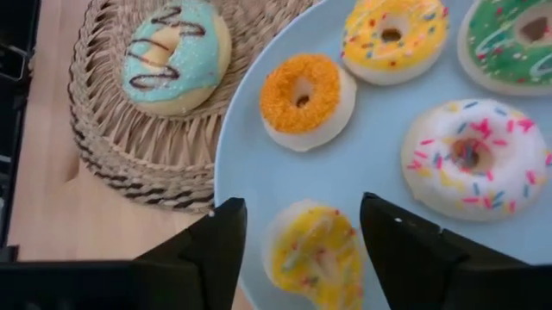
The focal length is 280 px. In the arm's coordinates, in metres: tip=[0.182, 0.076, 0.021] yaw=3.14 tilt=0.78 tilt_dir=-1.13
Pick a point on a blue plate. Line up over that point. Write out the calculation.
Blue plate: at (272, 176)
Where the gripper would land: (307, 205)
Error right in the image: about -0.019 m
Error up in the image: about 0.017 m
Image right, in the arm's axes = (cos(yaw), sin(yaw)) = (cos(3.14), sin(3.14)) = (-1.000, 0.002)
Image up, in the arm's axes = (-sin(yaw), cos(yaw)) = (-0.002, -1.000)
Move = error right * image right + error up * image up = -0.019 * (-1.000, 0.002) + 0.017 * (-0.002, -1.000) = (0.019, -0.017) m
Target = tip + move = (0.182, 0.076) + (0.019, -0.017) = (0.201, 0.059) m
Length of the move = sqrt(0.019^2 + (-0.017)^2) = 0.025 m
Already lined up (within 0.02 m)? 0.025 >= 0.02, so no
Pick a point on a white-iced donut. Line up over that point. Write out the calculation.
White-iced donut: at (476, 158)
Where the gripper would land: (307, 205)
Error right in the image: about 0.062 m
Error up in the image: about 0.014 m
Image right, in the arm's axes = (cos(yaw), sin(yaw)) = (cos(3.14), sin(3.14)) = (-1.000, 0.002)
Image up, in the arm's axes = (-sin(yaw), cos(yaw)) = (-0.002, -1.000)
Move = error right * image right + error up * image up = 0.062 * (-1.000, 0.002) + 0.014 * (-0.002, -1.000) = (-0.062, -0.014) m
Target = tip + move = (0.182, 0.076) + (-0.062, -0.014) = (0.120, 0.062) m
Length of the move = sqrt((-0.062)^2 + (-0.014)^2) = 0.064 m
Already lined up (within 0.02 m)? 0.064 >= 0.02, so no
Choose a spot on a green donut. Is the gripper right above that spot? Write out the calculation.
Green donut: at (504, 38)
Where the gripper would land: (307, 205)
Error right in the image: about 0.078 m
Error up in the image: about 0.056 m
Image right, in the arm's axes = (cos(yaw), sin(yaw)) = (cos(3.14), sin(3.14)) = (-1.000, 0.002)
Image up, in the arm's axes = (-sin(yaw), cos(yaw)) = (-0.002, -1.000)
Move = error right * image right + error up * image up = 0.078 * (-1.000, 0.002) + 0.056 * (-0.002, -1.000) = (-0.078, -0.056) m
Target = tip + move = (0.182, 0.076) + (-0.078, -0.056) = (0.104, 0.020) m
Length of the move = sqrt((-0.078)^2 + (-0.056)^2) = 0.096 m
Lined up (within 0.02 m)? 0.096 >= 0.02, so no
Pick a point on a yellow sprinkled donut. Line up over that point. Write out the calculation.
Yellow sprinkled donut: at (395, 33)
Where the gripper would land: (307, 205)
Error right in the image: about 0.043 m
Error up in the image: about 0.076 m
Image right, in the arm's axes = (cos(yaw), sin(yaw)) = (cos(3.14), sin(3.14)) = (-1.000, 0.002)
Image up, in the arm's axes = (-sin(yaw), cos(yaw)) = (-0.002, -1.000)
Move = error right * image right + error up * image up = 0.043 * (-1.000, 0.002) + 0.076 * (-0.002, -1.000) = (-0.043, -0.076) m
Target = tip + move = (0.182, 0.076) + (-0.043, -0.076) = (0.139, 0.000) m
Length of the move = sqrt((-0.043)^2 + (-0.076)^2) = 0.087 m
Already lined up (within 0.02 m)? 0.087 >= 0.02, so no
